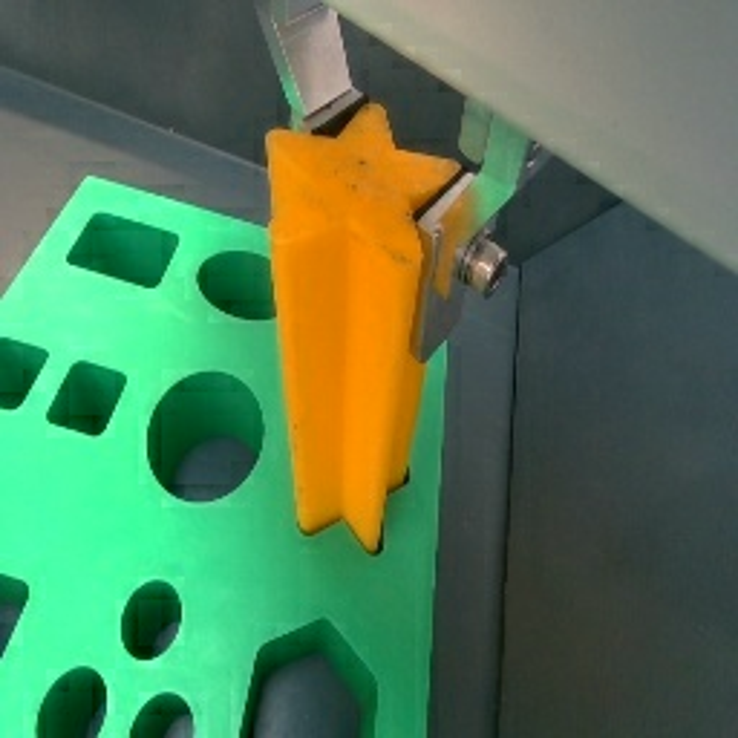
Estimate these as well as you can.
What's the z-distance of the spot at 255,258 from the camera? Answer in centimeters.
It's roughly 25.6 centimeters from the lens.
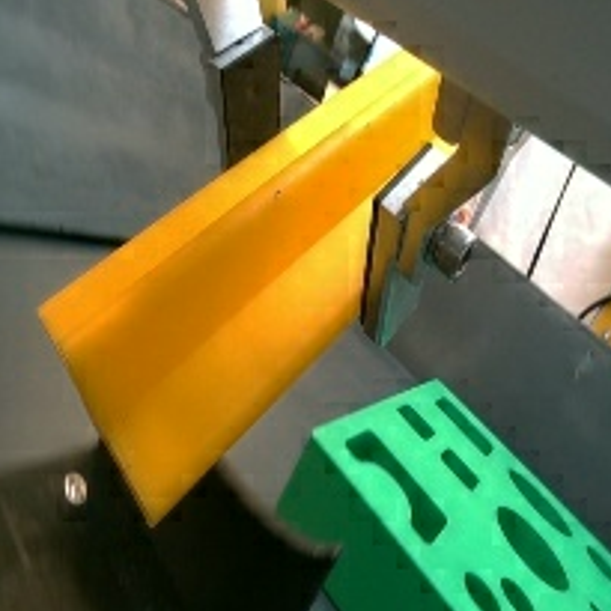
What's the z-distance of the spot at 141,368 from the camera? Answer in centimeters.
It's roughly 10.5 centimeters from the lens.
